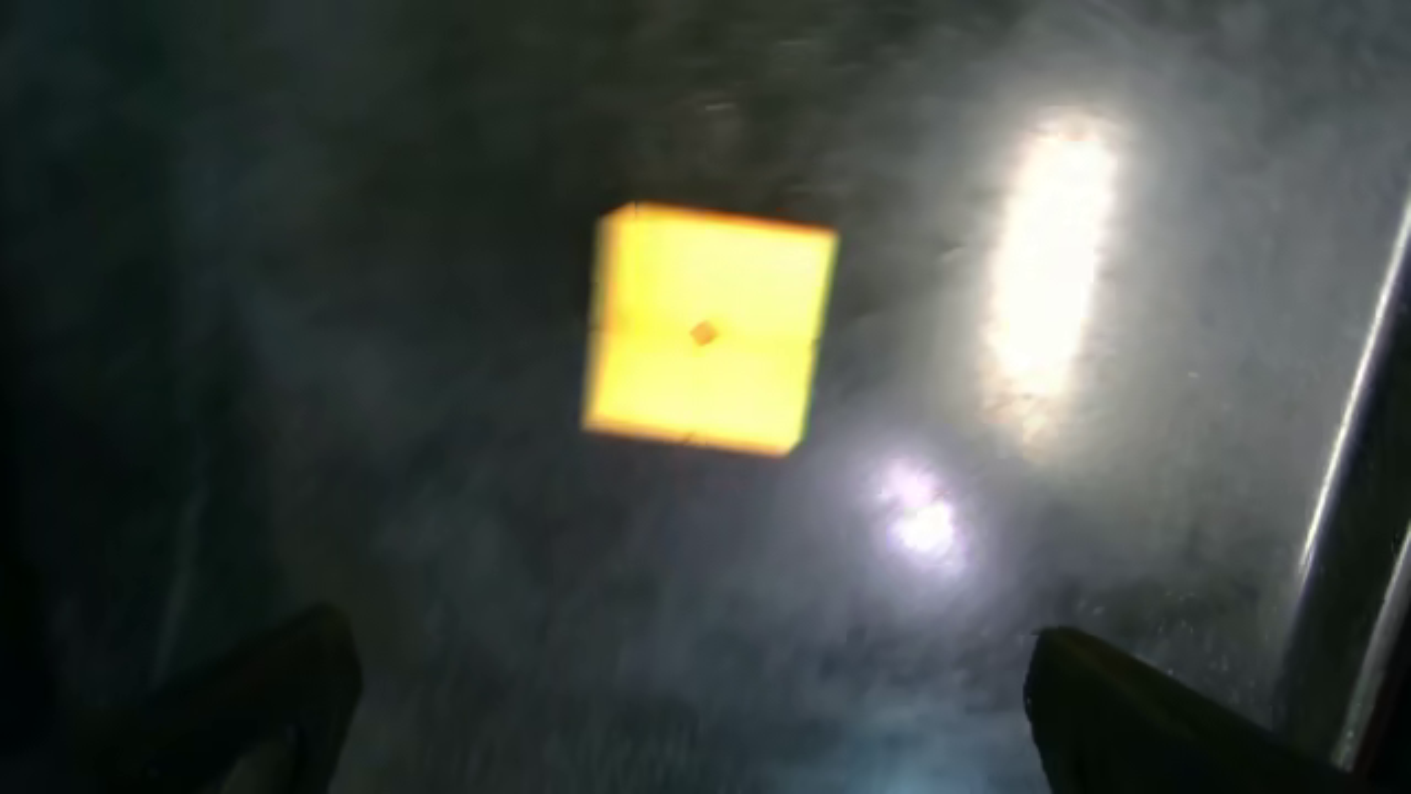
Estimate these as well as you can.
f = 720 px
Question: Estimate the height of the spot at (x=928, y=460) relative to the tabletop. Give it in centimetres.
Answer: 0 cm.

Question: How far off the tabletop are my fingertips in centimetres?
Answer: 13 cm.

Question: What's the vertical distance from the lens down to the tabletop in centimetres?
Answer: 22 cm.

